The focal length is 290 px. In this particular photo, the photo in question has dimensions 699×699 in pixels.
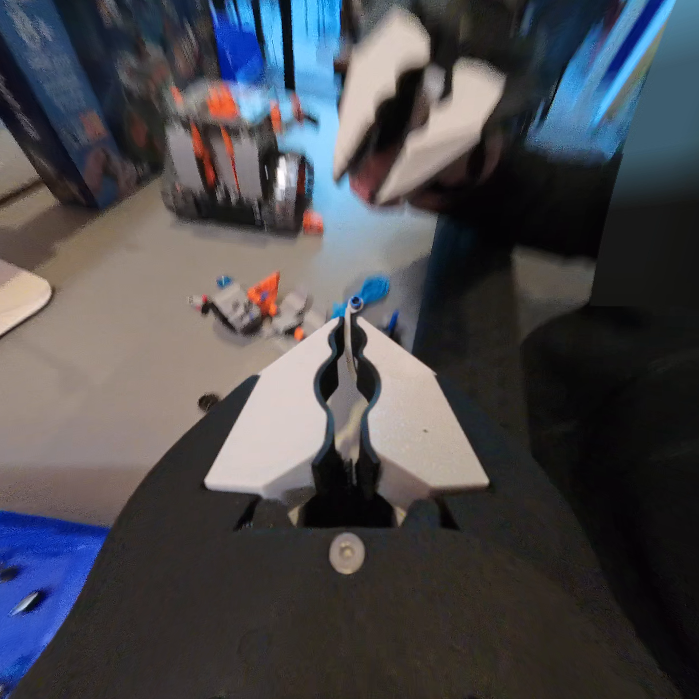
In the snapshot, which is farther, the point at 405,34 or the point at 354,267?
the point at 354,267

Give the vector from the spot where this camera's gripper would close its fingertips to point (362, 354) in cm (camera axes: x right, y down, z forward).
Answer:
(0.5, 1.7, -4.8)

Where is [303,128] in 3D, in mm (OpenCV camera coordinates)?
(-89, -423, 561)

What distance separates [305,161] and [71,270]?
291 millimetres

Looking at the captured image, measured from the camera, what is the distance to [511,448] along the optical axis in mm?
71

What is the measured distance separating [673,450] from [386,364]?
18.7 centimetres

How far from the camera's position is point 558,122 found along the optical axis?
300.6cm

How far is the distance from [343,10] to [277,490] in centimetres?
221.4

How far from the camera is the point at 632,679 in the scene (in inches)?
1.56

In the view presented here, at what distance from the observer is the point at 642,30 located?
3.045m

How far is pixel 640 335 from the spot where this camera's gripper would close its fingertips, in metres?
0.214

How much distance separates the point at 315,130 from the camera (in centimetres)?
56.0

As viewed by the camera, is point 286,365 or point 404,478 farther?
point 286,365

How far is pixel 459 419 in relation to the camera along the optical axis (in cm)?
7.9

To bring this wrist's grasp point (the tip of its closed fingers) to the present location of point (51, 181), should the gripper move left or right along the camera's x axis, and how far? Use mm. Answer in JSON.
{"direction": "left", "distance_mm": 342}

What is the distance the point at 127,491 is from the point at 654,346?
36.2 cm

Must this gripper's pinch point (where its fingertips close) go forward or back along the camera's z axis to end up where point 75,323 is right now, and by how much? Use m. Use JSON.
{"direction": "forward", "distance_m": 0.111}

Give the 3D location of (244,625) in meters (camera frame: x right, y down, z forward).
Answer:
(-0.015, 0.039, 0.042)

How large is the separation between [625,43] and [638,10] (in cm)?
25.3

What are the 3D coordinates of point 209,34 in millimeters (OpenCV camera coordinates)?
(-206, -462, 431)

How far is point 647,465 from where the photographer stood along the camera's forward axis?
0.173 meters

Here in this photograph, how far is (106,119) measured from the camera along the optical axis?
33.1 centimetres

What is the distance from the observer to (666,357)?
184 mm

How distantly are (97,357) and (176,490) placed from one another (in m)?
0.255

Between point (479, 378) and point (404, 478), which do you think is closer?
point (404, 478)

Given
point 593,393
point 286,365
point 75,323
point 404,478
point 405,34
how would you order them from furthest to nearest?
point 75,323, point 593,393, point 405,34, point 286,365, point 404,478

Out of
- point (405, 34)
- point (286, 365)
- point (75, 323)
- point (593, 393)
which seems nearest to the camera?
point (286, 365)
